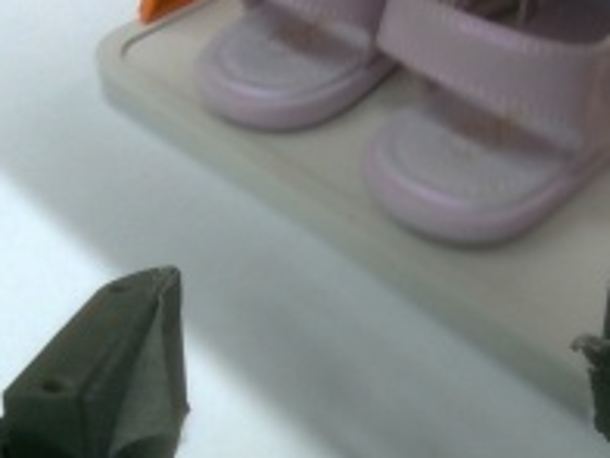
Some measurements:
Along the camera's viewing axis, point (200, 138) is 8.8 inches out.
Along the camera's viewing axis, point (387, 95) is 9.3 inches out.
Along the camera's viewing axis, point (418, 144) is 8.1 inches out.
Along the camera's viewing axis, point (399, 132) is 8.2 inches out.
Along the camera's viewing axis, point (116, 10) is 11.7 inches out.
